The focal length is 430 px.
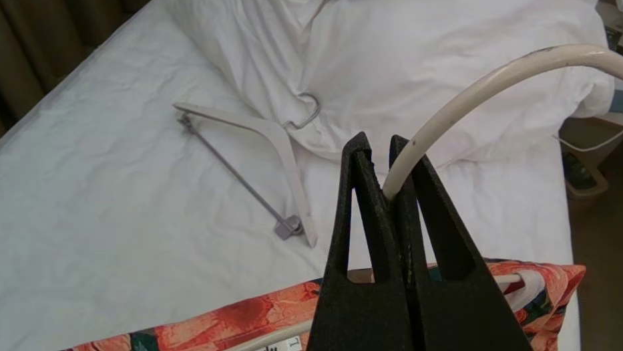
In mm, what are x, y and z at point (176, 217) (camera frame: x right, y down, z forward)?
(-251, 78, 841)

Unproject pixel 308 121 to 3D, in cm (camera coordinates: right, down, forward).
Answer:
(-0.5, -11.6, 92.2)

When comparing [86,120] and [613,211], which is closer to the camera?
[86,120]

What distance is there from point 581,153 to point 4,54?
1946 mm

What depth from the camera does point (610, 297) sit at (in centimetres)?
138.0

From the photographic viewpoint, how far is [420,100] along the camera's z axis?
2.727 ft

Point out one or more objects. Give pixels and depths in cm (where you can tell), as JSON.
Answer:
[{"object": "grey bar", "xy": [239, 178], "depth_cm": 90.4}, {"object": "thin cream-white wire hanger", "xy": [499, 83]}]

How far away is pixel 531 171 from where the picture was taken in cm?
98.3

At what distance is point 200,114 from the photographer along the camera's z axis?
38.39 inches

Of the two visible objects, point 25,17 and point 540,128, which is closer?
point 540,128

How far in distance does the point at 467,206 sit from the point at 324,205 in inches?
12.05

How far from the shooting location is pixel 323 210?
874 mm

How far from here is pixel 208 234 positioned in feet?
2.708

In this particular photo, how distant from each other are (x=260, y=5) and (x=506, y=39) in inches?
20.08

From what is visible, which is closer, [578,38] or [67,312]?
[67,312]

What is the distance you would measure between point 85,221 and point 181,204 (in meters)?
0.162

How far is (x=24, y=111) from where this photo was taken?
5.377ft

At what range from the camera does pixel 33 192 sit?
33.17 inches
